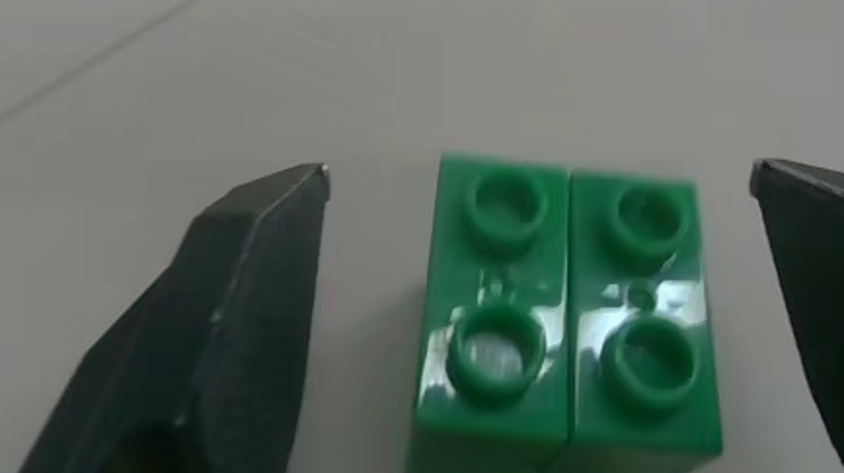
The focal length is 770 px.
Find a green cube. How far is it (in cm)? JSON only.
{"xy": [494, 382], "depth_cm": 7.9}
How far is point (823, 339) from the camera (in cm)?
8.9
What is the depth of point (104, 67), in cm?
14.4
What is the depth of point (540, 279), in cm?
8.9
